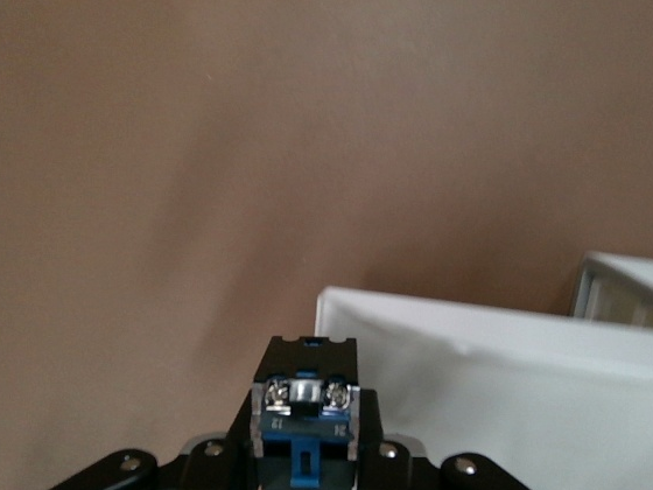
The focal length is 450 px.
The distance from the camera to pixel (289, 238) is 38.8cm.
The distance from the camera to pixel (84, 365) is 44.6cm.
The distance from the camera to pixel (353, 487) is 12.8cm.
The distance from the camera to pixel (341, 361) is 13.8cm.
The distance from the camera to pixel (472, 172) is 35.3cm.
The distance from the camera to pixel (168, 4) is 36.1cm.
